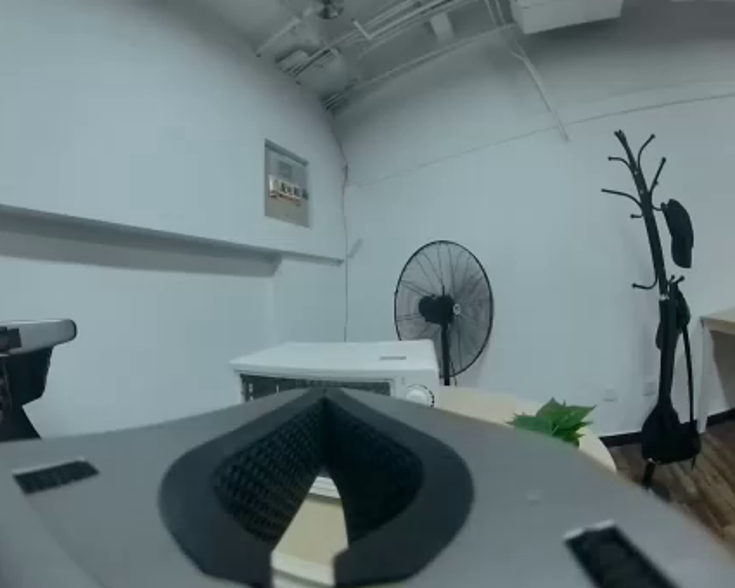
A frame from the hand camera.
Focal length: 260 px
Please estimate how far the spot at pixel (99, 360) lies from the oven at (332, 374).
Options: 0.52 m | 1.11 m | 2.35 m
1.11 m
How far is the spot at pixel (229, 234) away from the standing fan at (443, 308)?
Options: 0.37 m | 1.29 m | 0.69 m
1.29 m
what is distance between the spot at pixel (547, 156) and the spot at pixel (412, 68)
Options: 3.09 m | 1.42 m
1.42 m
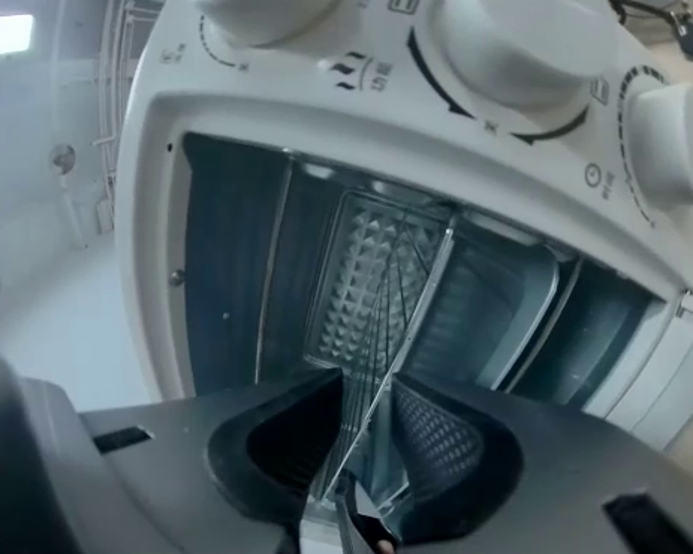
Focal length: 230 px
Please estimate how far the spot at pixel (213, 259) lies from the spot at pixel (207, 363).
Options: 0.04 m | 0.07 m
0.07 m
How far is the spot at pixel (213, 102) away from the spot at pixel (201, 157)?
0.03 m.
what is distance between the spot at pixel (243, 336) and the spot at pixel (538, 360)
Options: 0.21 m | 0.15 m
0.21 m
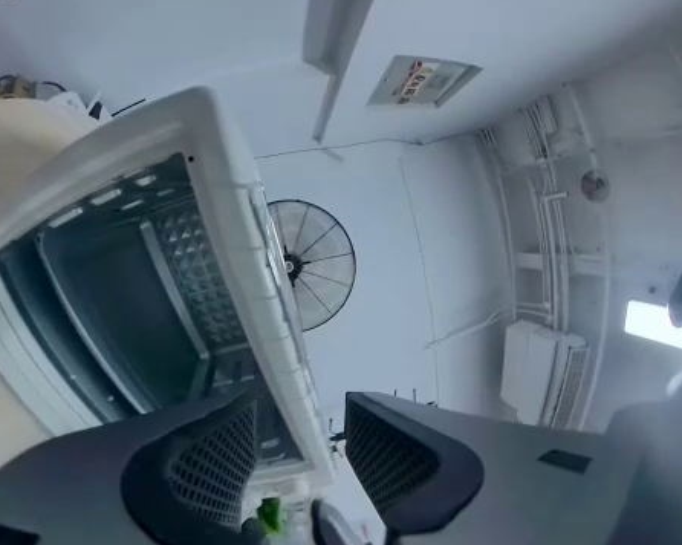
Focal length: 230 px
Please estimate how far the spot at pixel (399, 265) lies from the open toaster oven at (127, 291).
Options: 1.82 m | 2.74 m
1.82 m
How far is the spot at pixel (493, 130) away from the spot at pixel (236, 336)?
Options: 2.62 m | 1.50 m | 0.85 m | 0.49 m
2.62 m
what is distance between the spot at pixel (309, 486) and the spot at pixel (217, 161)
Options: 0.37 m | 3.85 m | 0.81 m | 1.76 m
0.37 m
